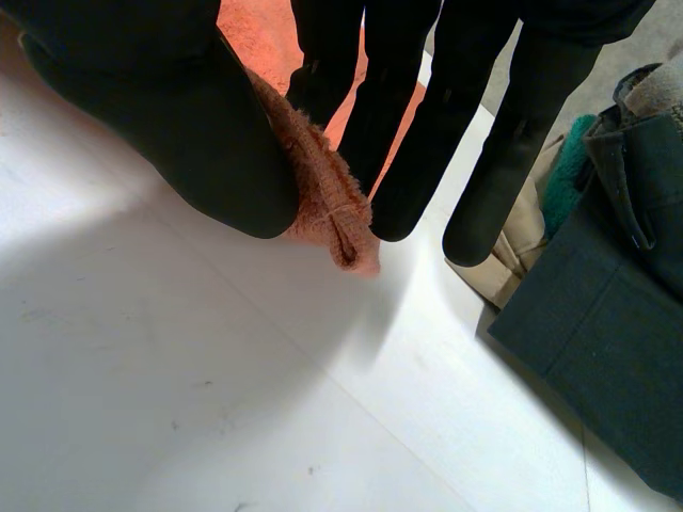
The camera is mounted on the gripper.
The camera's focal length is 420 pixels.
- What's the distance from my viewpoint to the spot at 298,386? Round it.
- 14 cm.
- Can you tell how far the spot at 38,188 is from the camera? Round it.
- 12 cm.
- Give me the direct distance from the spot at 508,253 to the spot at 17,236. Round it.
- 22 cm.
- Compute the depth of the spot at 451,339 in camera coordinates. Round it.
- 20 cm.
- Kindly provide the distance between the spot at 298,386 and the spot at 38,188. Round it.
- 10 cm.
